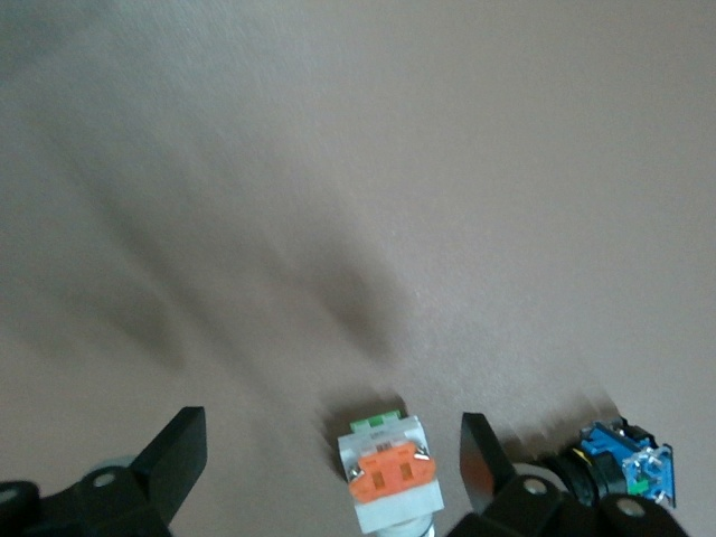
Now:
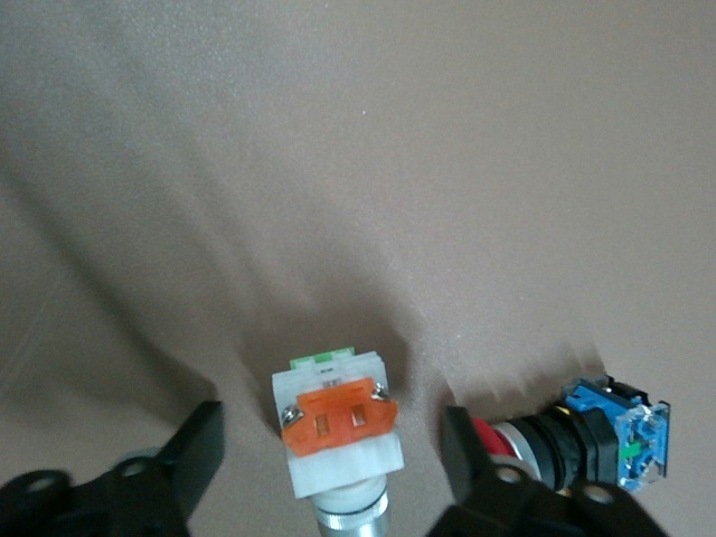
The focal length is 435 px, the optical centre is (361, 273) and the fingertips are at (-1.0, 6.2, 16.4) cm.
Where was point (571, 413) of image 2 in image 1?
[585, 456]
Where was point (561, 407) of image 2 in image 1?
[576, 450]
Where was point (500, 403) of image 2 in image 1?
[525, 446]
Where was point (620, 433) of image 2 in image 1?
[628, 473]
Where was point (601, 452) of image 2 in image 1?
[611, 490]
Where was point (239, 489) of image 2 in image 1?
[319, 524]
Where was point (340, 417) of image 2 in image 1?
[392, 473]
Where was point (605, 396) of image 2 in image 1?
[617, 439]
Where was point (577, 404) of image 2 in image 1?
[590, 448]
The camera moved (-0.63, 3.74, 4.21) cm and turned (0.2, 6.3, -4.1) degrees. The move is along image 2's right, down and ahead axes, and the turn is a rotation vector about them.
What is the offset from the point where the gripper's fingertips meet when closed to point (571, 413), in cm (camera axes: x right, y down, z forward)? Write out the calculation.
Same point in image 1: (585, 456)
Lens distortion: small
Corrected for the turn = (585, 456) rotated by (-0.2, -6.3, 4.1) degrees = (515, 462)
Parallax in x = 515 - 571 = -56 px
Pixels from centre = 515 - 361 = 154 px
Depth = (focal length * move right - pixels from centre * move ahead) / parallax = (435 * (-0.63) - 154 * 4.21) / (-56) = (-274.05 - 648.34) / (-56) = -922.39 / (-56) = 16.5 cm
Right of the camera = (x - centre x) * depth / focal length = (571 - 361) * 16.5 / 435 = 8.0 cm
Down from the camera = (y - centre y) * depth / focal length = (413 - 273) * 16.5 / 435 = 5.3 cm
From the fingertips = (right, down, depth) - fingertips = (8.0, 5.3, 16.5) - (-1.0, 6.2, 16.4) = (9.0, -0.9, 0.1) cm
Would the fingertips close on that exact spot? no
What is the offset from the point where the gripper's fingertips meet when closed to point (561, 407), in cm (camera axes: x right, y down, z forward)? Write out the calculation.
Same point in image 1: (576, 450)
Lens distortion: small
Corrected for the turn = (576, 450) rotated by (-0.2, -6.3, 4.1) degrees = (507, 456)
Parallax in x = 507 - 561 = -54 px
Pixels from centre = 507 - 361 = 146 px
Depth = (focal length * move right - pixels from centre * move ahead) / parallax = (435 * (-0.63) - 146 * 4.21) / (-54) = (-274.05 - 614.66) / (-54) = -888.71 / (-54) = 16.5 cm
Right of the camera = (x - centre x) * depth / focal length = (561 - 361) * 16.5 / 435 = 7.6 cm
Down from the camera = (y - centre y) * depth / focal length = (407 - 273) * 16.5 / 435 = 5.1 cm
From the fingertips = (right, down, depth) - fingertips = (7.6, 5.1, 16.5) - (-1.0, 6.2, 16.4) = (8.6, -1.1, 0.1) cm
Would the fingertips close on that exact spot? no
